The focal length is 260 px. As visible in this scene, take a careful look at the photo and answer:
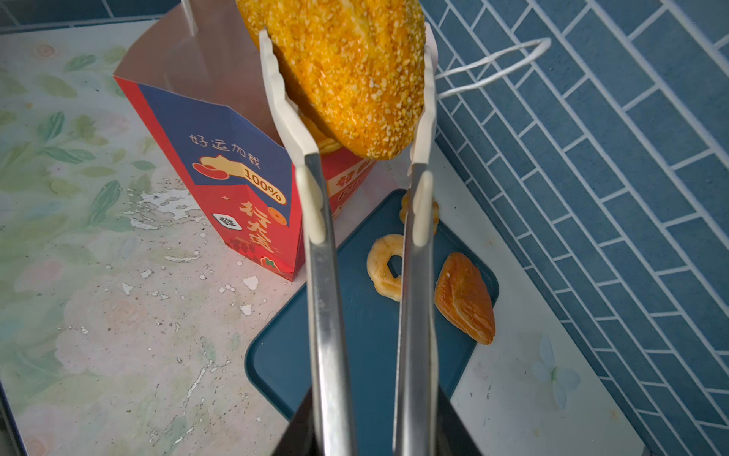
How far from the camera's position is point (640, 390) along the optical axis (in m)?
0.47

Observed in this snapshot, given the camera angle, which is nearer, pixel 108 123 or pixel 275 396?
pixel 275 396

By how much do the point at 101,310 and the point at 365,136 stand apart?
398mm

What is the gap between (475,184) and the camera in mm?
554

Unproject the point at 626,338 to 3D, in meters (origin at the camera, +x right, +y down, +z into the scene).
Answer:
(0.452, 0.163, 0.453)

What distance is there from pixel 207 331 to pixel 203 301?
3.8 centimetres

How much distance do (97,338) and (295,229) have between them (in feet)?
0.95

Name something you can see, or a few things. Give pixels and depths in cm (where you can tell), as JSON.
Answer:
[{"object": "braided ring", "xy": [381, 268]}, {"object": "oval loaf", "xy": [346, 71], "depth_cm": 10.3}, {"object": "flat reddish-brown pastry", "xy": [465, 300], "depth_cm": 41.2}, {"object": "small pastry", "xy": [403, 209]}]

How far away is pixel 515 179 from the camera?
485 millimetres

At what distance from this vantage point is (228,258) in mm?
372

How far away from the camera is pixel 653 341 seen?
16.62 inches

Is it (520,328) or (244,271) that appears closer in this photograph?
(244,271)

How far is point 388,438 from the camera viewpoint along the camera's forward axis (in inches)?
2.68

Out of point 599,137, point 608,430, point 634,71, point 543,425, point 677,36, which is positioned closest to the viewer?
point 677,36

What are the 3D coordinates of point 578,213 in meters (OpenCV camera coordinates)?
(0.345, -0.041, 0.428)

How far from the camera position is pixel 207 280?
35.5 cm

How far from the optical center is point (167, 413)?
0.979ft

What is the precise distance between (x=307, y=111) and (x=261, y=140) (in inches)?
1.91
